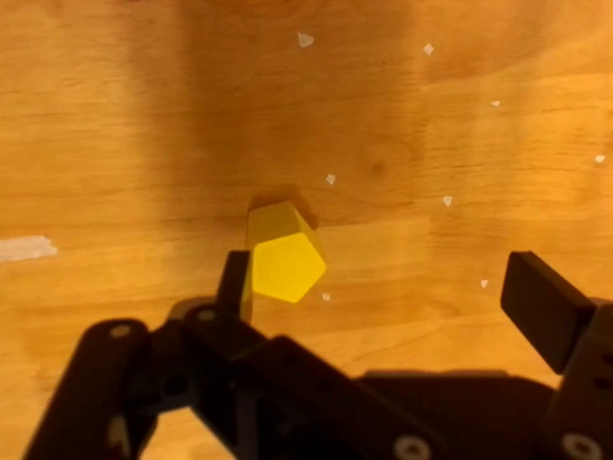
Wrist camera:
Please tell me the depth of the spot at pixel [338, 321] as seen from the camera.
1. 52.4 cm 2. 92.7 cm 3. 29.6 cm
3
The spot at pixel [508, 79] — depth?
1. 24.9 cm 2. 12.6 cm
1
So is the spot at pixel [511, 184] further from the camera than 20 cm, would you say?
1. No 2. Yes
2
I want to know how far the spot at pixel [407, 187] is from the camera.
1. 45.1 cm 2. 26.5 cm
2
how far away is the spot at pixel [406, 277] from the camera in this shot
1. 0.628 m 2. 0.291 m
2
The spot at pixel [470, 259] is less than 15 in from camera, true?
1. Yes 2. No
1
